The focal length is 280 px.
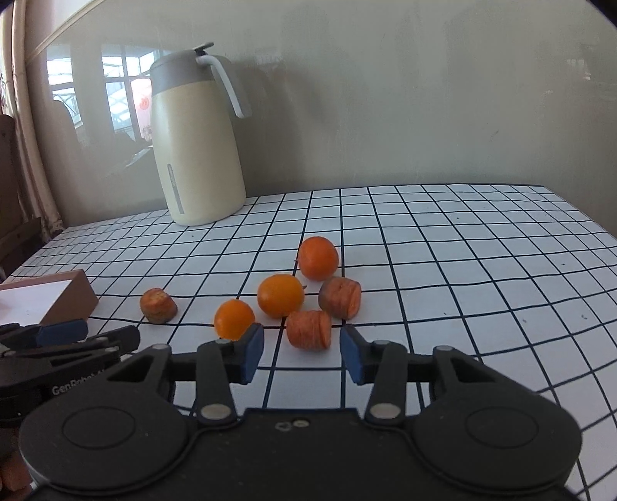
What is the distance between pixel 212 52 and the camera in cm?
40.2

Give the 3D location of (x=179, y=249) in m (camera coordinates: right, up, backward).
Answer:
(-0.165, 0.017, -0.364)

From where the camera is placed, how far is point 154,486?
0.108 feet

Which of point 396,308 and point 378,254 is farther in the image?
point 378,254

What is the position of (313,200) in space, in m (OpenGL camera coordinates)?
(0.018, 0.095, -0.446)

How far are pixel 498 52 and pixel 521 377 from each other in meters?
0.543

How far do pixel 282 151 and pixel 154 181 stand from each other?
0.942ft

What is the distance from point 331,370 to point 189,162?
0.340m

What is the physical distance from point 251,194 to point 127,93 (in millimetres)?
360

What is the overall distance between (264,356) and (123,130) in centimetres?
58.1

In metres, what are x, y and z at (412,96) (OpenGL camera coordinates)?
(0.188, 0.283, -0.408)

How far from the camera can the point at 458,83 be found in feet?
1.243

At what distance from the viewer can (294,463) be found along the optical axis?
4.3 cm

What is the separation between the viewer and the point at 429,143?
445mm

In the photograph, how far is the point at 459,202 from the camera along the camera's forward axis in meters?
0.378

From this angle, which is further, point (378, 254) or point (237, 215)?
point (237, 215)

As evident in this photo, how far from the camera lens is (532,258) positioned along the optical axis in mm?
238

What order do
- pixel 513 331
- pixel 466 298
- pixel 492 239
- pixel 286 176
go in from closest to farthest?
pixel 513 331
pixel 466 298
pixel 492 239
pixel 286 176

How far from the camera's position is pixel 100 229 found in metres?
0.505

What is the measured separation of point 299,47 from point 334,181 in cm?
25.3

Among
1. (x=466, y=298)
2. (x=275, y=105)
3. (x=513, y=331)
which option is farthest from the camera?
(x=275, y=105)

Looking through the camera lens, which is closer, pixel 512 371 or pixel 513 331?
pixel 512 371

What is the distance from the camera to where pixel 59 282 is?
25.4cm
